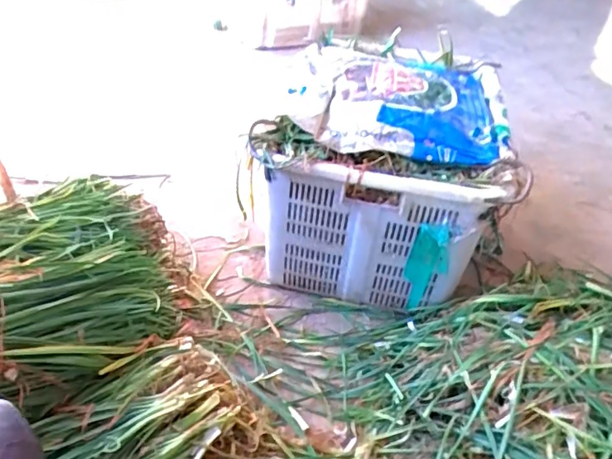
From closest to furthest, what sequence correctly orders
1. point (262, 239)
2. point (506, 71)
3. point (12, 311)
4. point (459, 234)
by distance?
point (12, 311) → point (459, 234) → point (262, 239) → point (506, 71)

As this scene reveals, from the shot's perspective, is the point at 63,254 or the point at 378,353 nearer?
the point at 63,254

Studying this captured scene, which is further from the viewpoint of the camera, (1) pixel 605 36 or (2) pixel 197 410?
(1) pixel 605 36

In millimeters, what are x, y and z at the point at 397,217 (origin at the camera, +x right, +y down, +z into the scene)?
(159, -21, 930)

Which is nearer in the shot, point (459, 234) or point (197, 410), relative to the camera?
point (197, 410)

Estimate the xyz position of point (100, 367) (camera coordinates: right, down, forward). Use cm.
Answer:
(-32.7, 21.9, 82.0)

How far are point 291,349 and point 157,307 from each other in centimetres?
26.7

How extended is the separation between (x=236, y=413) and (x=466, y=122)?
2.192ft

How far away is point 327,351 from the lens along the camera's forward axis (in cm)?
101.0

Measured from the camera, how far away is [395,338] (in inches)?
39.61

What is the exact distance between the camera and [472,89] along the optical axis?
116.3 centimetres

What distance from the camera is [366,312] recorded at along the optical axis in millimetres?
1101

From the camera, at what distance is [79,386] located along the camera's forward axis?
810 mm

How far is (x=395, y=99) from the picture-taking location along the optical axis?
99.6 cm

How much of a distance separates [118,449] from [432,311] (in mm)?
616

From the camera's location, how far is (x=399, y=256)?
0.993 metres

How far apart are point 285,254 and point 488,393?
1.449 feet

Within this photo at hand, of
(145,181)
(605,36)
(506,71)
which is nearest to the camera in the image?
(145,181)

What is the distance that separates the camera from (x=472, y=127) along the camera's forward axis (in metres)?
1.009

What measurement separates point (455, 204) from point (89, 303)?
24.37 inches

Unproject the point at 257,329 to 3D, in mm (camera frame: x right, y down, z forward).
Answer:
(-94, 195, 1029)

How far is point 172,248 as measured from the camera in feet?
3.476

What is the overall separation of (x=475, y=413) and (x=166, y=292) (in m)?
0.580
